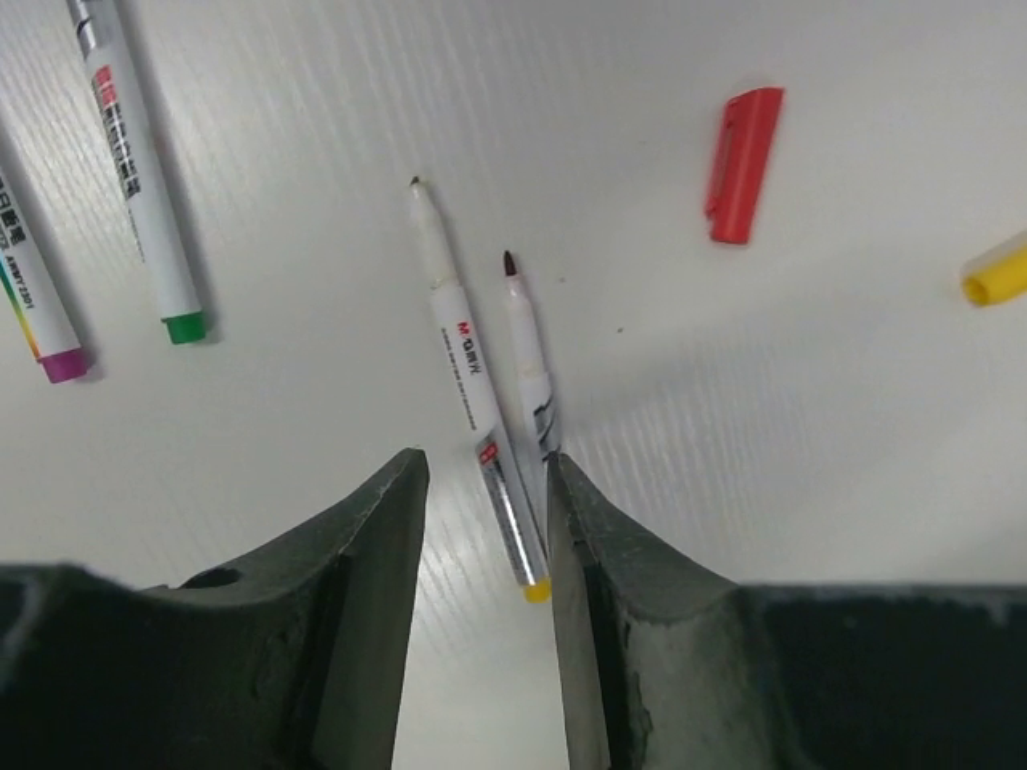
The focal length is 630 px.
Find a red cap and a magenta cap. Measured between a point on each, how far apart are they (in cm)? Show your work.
Red cap: at (750, 113), depth: about 16.9 cm
Magenta cap: at (61, 368), depth: about 16.5 cm
Gap in the image plane: about 19.7 cm
Depth gap = 16.9 - 16.5 = 0.4 cm
Straight-line distance = sqrt(gap in the image plane^2 + depth gap^2) = sqrt(19.7^2 + 0.4^2) = 19.7 cm
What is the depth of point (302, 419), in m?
0.18
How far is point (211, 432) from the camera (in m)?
0.18
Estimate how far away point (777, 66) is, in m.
0.17
